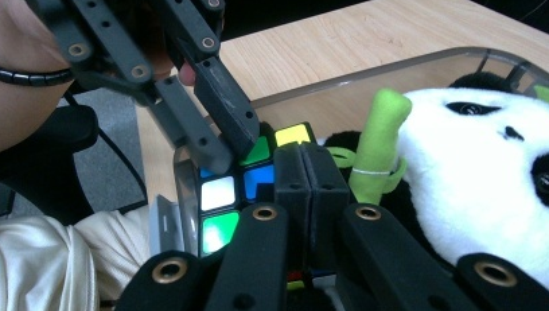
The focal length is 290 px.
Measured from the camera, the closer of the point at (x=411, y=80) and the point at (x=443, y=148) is the point at (x=443, y=148).
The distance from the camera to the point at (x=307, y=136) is 0.128 metres.
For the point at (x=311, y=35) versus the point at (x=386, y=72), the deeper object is the point at (x=311, y=35).
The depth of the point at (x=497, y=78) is 0.196 metres.
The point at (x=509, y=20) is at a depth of 0.471 metres.
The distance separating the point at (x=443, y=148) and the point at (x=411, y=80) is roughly 0.081 metres.
